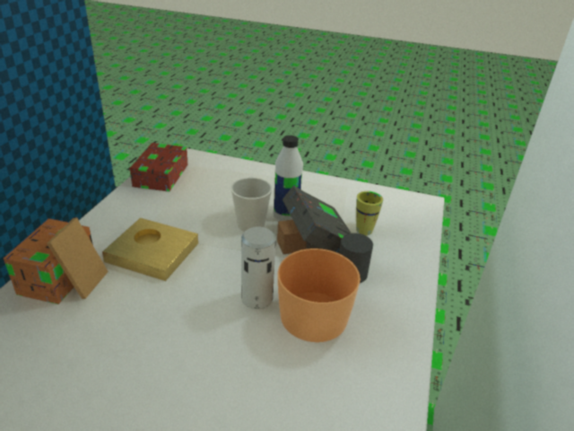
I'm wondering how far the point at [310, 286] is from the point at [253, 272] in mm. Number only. 125
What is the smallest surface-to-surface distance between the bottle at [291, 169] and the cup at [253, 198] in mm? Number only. 16
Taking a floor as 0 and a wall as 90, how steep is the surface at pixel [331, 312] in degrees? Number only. 86
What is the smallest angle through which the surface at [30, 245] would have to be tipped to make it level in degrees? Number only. 0
